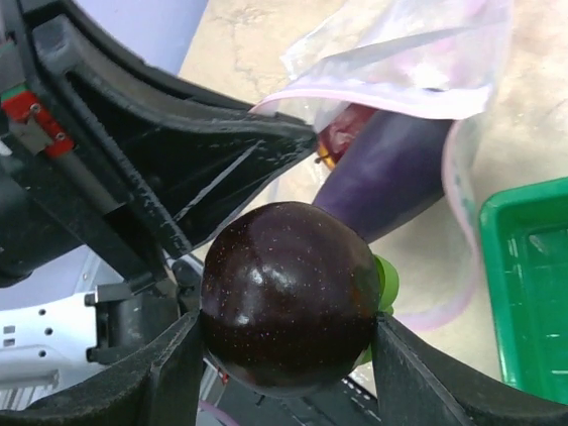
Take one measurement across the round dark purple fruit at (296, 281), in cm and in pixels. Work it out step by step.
Physical size: about 5.8 cm
Opposite edges: (251, 387), (326, 214)
Apparent size = sqrt((326 - 251)^2 + (387 - 214)^2) = 189 px
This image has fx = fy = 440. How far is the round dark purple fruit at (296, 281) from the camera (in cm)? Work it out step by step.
Distance = focal length * physical size / apparent size = 440 * 5.8 / 189 = 13.5 cm
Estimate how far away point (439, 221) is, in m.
0.37
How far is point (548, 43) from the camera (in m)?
0.34
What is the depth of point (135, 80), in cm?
15.1
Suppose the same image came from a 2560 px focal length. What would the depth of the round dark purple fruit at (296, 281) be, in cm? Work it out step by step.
Distance = focal length * physical size / apparent size = 2560 * 5.8 / 189 = 78.6 cm
